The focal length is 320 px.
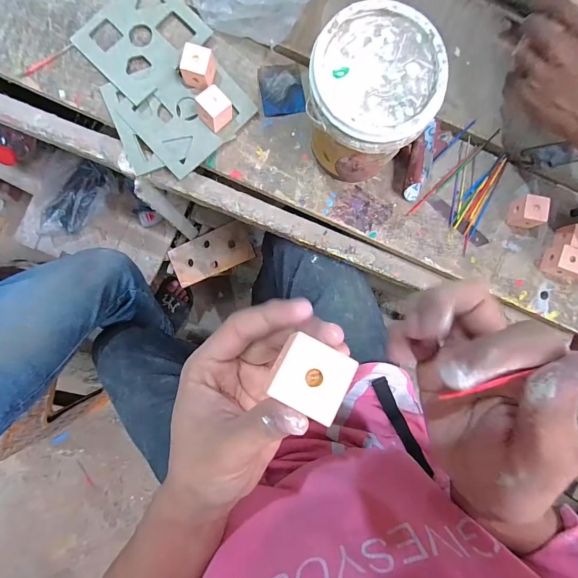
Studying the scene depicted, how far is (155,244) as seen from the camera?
2.486ft

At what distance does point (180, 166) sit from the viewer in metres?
0.42

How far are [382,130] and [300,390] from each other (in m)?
0.27

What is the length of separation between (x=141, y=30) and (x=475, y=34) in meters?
0.45

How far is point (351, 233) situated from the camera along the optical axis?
438 millimetres

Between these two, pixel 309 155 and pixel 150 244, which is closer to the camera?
pixel 309 155

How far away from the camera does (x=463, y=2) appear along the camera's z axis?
1.519 feet

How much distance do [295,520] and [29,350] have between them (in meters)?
0.45

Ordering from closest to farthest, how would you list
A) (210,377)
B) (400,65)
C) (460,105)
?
(210,377) → (400,65) → (460,105)

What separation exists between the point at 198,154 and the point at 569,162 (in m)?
0.50

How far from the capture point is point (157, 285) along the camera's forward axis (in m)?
1.04

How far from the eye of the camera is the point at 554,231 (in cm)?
43.5

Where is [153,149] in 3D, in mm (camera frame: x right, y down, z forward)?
(-172, -175, 422)

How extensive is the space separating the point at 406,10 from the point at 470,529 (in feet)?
1.43

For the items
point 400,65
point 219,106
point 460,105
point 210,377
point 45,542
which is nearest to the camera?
point 210,377

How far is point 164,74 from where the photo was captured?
0.43 metres

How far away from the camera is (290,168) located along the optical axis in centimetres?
43.6

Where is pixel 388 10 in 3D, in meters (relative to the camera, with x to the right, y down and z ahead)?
(0.093, -0.257, 0.315)

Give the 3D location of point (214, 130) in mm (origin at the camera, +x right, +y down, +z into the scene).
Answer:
(-93, -197, 420)

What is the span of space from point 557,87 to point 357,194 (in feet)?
0.74

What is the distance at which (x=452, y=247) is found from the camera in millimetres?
437

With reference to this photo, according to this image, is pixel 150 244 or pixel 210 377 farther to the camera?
pixel 150 244

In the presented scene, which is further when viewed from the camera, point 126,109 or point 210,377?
point 126,109
